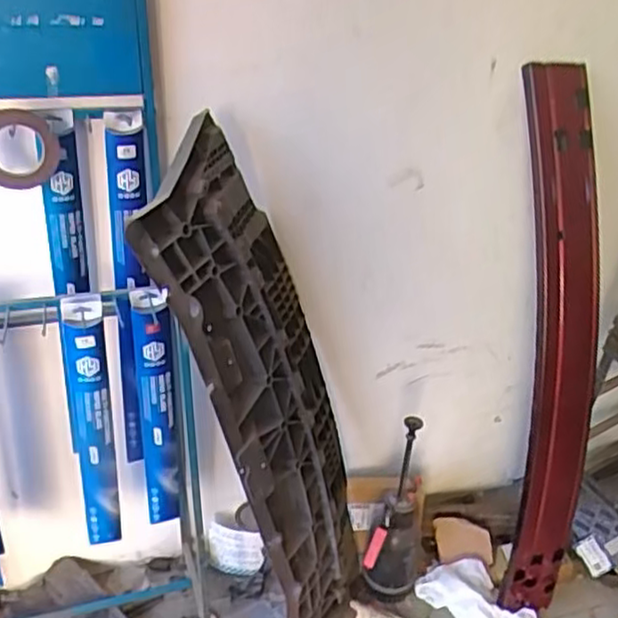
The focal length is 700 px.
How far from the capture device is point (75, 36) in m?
1.042

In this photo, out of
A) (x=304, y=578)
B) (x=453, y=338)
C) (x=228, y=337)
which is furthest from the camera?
(x=453, y=338)

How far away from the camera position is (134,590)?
1.640 metres

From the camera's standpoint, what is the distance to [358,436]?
1.714 m

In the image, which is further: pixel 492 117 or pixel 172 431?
pixel 492 117

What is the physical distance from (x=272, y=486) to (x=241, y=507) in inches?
12.78

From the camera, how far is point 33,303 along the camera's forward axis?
111.1 centimetres

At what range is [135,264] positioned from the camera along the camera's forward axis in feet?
4.044

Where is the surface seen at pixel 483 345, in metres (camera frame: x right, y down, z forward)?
(0.422, 0.089, 1.696)

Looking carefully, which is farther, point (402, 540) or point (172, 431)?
point (402, 540)

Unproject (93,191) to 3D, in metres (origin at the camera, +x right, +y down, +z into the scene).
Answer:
(-0.357, -0.194, 1.161)

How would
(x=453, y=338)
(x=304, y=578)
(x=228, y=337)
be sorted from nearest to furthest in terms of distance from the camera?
(x=228, y=337) → (x=304, y=578) → (x=453, y=338)

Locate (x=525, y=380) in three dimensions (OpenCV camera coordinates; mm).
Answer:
(561, 185, 1818)

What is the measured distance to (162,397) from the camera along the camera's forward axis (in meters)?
1.268

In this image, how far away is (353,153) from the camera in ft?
4.676

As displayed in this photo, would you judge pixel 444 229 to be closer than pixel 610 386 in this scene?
Yes

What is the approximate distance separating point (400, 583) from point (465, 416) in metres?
0.442

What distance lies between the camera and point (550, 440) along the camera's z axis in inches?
59.29

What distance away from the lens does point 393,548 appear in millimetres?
1594

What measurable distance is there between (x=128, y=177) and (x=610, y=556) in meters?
1.453

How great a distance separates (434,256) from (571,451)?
51.7 centimetres

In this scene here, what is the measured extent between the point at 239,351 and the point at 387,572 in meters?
0.718

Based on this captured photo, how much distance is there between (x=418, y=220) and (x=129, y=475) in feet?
2.707
